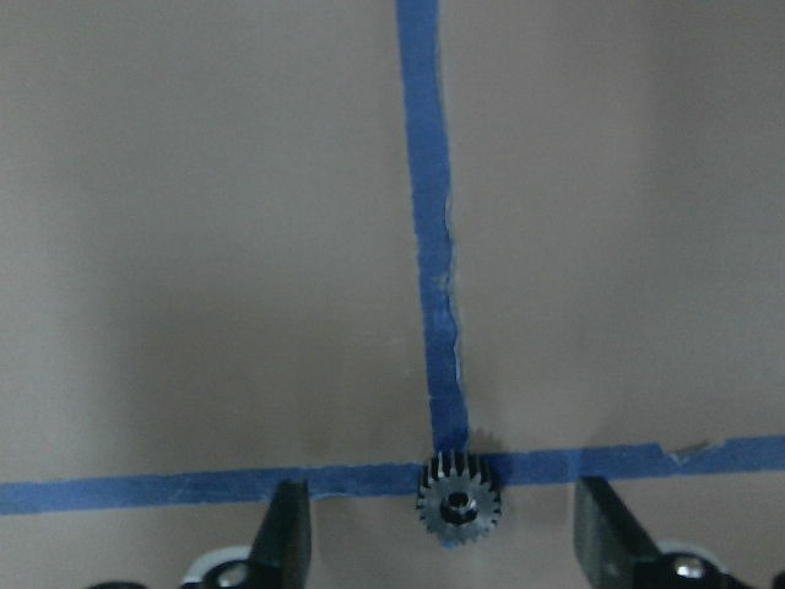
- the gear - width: 0.021 meters
